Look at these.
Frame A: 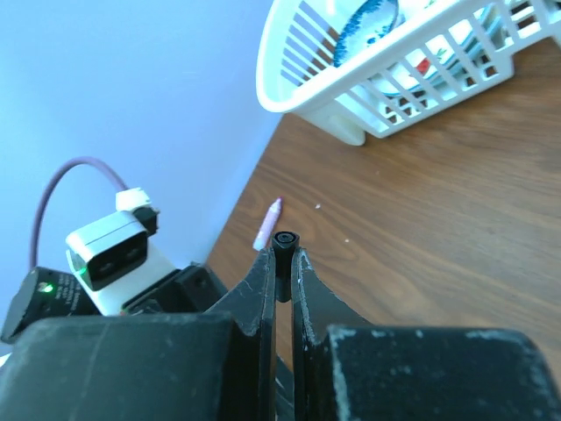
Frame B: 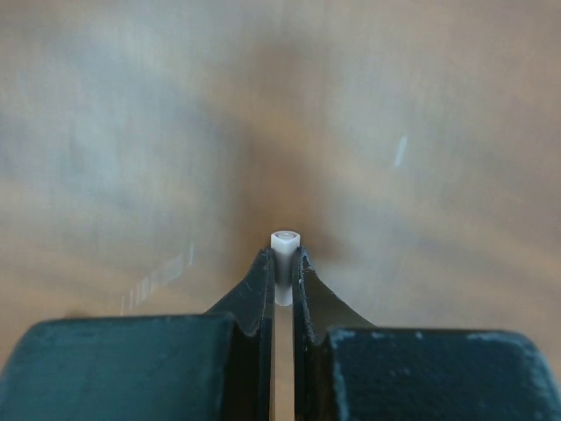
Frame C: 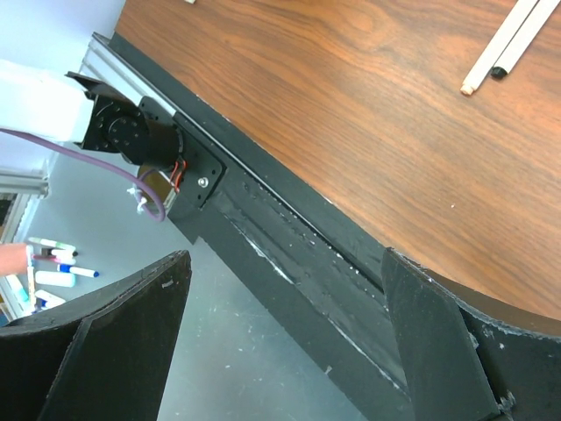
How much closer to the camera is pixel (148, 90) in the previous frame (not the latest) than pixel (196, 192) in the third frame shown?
13.2 inches
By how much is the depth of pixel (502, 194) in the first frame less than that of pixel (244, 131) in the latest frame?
3.3 inches
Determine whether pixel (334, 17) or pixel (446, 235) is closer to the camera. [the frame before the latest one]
pixel (334, 17)
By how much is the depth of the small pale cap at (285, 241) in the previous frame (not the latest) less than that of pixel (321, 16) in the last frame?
9.7 inches
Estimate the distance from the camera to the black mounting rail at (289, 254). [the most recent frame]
~15.7 inches
